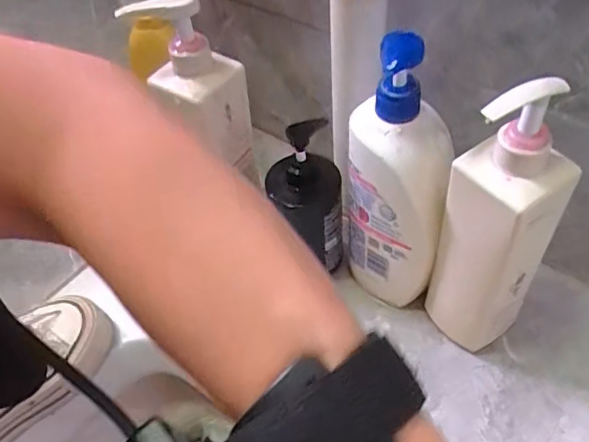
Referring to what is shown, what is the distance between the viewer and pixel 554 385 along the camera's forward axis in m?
0.516

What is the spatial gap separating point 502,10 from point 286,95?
12.02 inches

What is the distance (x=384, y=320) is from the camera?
1.879 feet

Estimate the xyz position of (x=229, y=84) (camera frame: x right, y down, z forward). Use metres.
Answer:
(-0.059, -0.123, 0.493)

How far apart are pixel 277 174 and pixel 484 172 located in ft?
0.699

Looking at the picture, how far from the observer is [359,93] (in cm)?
52.7

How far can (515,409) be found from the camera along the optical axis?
0.504 meters

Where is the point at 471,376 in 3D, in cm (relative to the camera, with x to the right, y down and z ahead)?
(16.9, 14.8, 52.4)

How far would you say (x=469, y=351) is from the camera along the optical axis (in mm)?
539

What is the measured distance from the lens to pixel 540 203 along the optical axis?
382mm

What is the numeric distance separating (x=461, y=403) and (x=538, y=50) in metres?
0.314

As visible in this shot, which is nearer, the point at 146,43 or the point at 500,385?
the point at 500,385

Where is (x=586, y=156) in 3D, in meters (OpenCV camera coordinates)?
(0.241, -0.053, 0.453)

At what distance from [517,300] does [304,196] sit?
21.5 centimetres

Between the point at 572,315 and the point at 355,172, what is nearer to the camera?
the point at 355,172

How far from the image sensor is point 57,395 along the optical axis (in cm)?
51.5

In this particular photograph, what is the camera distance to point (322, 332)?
5.82 inches

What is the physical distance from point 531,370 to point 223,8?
1.636 ft

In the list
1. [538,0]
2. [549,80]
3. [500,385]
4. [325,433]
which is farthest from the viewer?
[500,385]

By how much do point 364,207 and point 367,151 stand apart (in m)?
0.065

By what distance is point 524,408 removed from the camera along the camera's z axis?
505 millimetres

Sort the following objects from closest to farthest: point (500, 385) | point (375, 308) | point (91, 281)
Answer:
point (500, 385), point (375, 308), point (91, 281)

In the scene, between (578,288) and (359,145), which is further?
(578,288)
